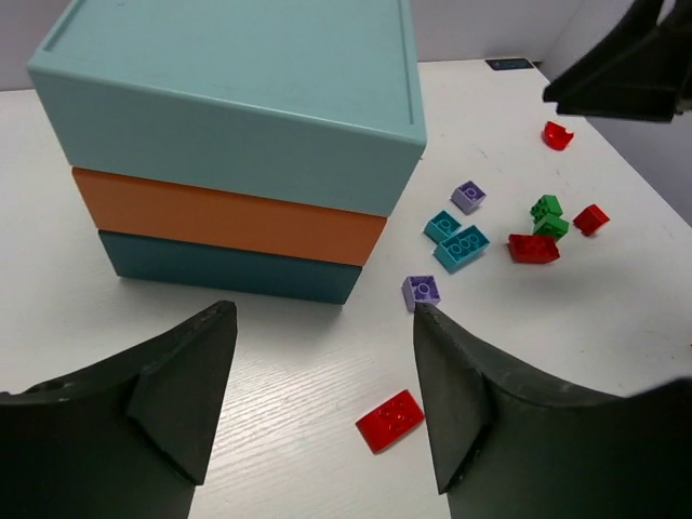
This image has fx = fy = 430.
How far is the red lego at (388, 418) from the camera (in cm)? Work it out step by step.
Physical size ≈ 3.2 cm
Edge pixels: (380, 406), (401, 437)
Size in pixels = √((401 - 380)² + (437 - 406)²) = 37 px
Distance = focal length · physical size / size in pixels = 430 · 3.2 / 37 = 37.2 cm
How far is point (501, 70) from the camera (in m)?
0.799
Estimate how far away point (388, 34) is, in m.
0.328
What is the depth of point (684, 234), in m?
0.652
